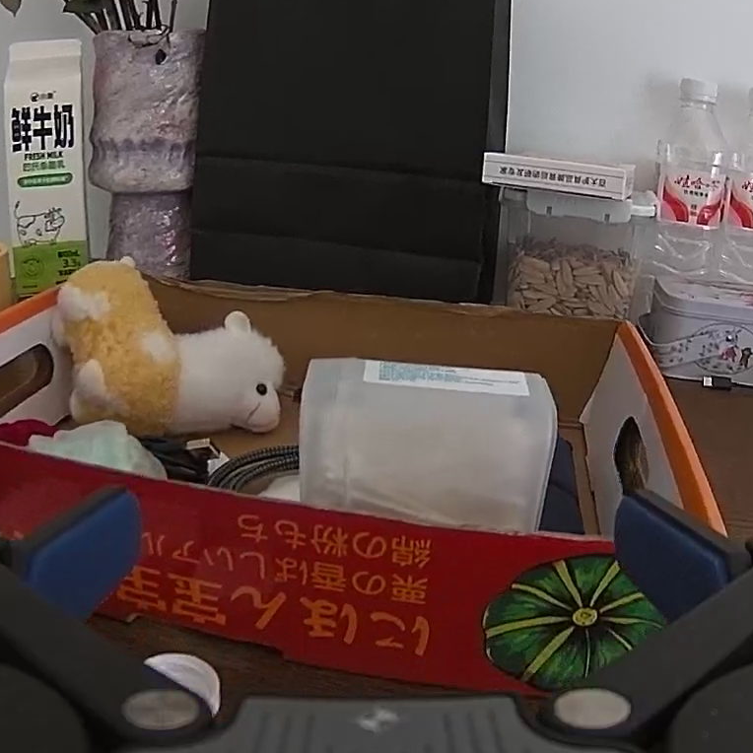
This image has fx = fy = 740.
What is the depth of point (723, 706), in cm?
5.2
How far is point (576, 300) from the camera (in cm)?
54.5
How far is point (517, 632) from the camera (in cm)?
21.3
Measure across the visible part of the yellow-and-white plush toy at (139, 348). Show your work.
True size: about 13.3 cm
Edge pixels: (54, 336), (286, 369)
Size in pixels = sqrt((286 - 54)^2 + (369 - 336)^2) = 234 px
